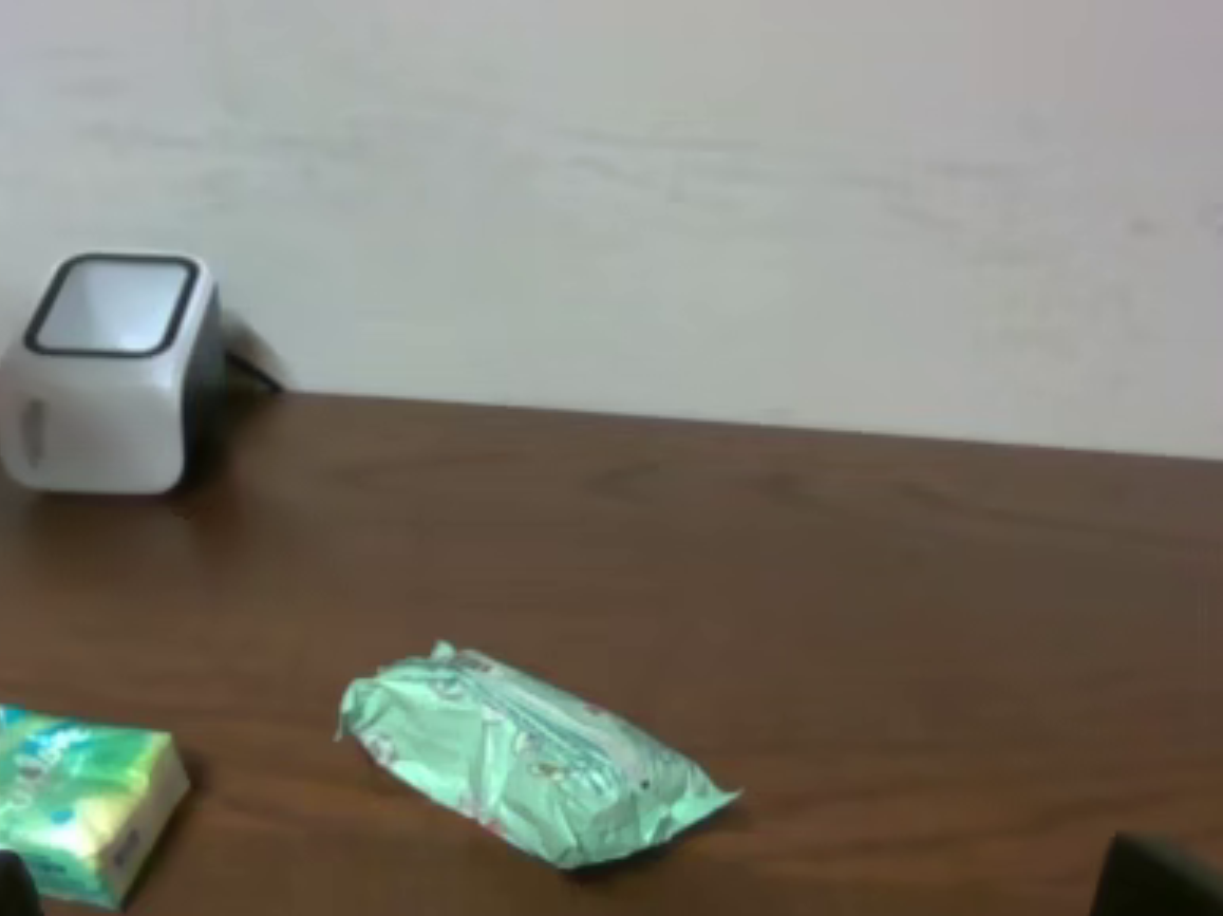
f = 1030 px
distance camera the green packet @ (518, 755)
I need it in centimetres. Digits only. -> 30.7
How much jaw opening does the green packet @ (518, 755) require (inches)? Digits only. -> 1.9
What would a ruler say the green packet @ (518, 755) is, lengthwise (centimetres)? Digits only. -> 10.8
